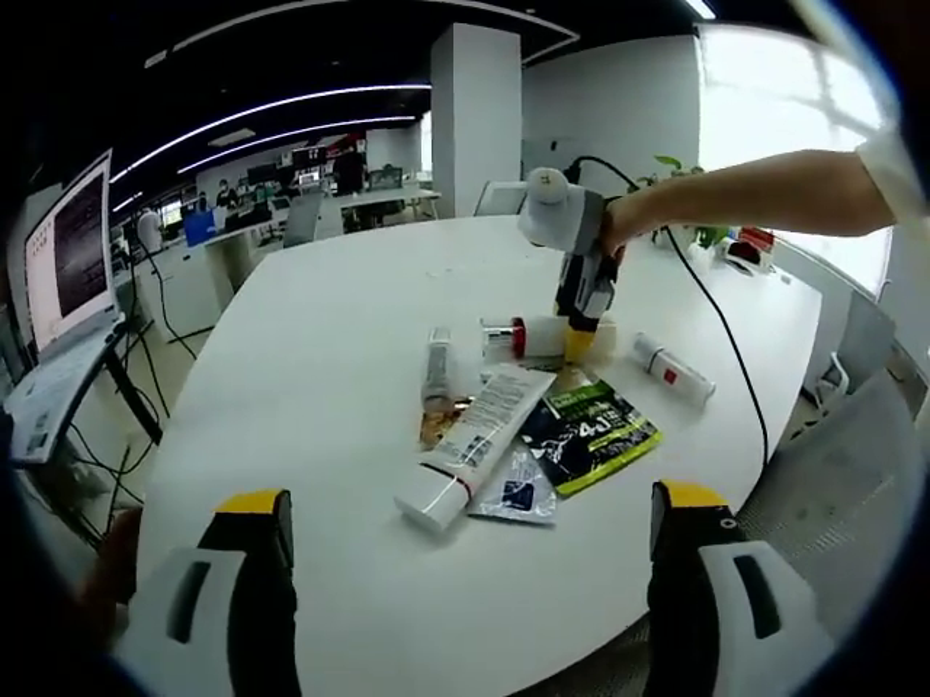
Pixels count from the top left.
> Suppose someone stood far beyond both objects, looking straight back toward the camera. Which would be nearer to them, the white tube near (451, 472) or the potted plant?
The potted plant
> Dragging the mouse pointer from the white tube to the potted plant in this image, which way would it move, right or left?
Right
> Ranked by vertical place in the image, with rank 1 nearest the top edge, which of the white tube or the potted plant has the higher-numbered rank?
The white tube
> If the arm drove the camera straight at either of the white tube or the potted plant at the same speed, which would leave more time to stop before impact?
The potted plant
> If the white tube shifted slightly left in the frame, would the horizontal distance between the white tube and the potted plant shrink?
No
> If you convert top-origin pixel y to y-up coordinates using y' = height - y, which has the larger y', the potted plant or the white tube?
The potted plant
